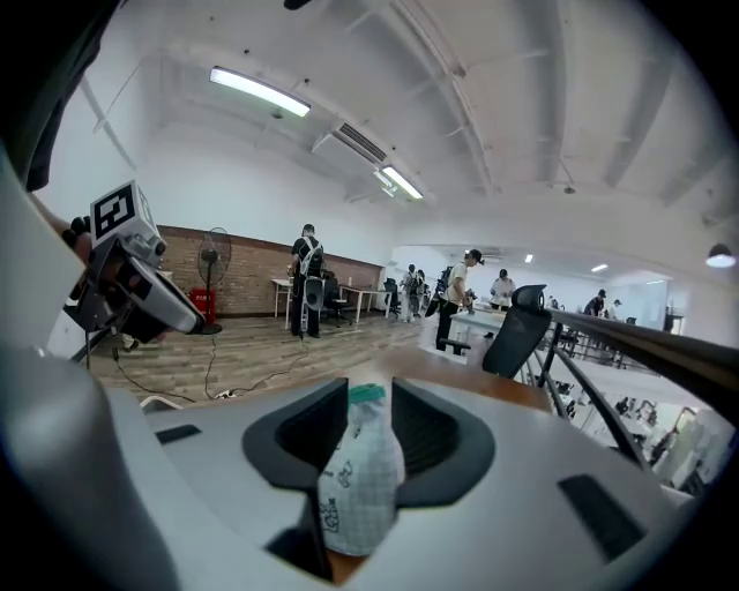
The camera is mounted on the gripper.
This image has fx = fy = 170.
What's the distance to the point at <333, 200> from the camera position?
It's 3.44 m away.

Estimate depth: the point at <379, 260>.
I'd estimate 4.72 m.

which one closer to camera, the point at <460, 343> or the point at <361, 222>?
The point at <460, 343> is nearer.

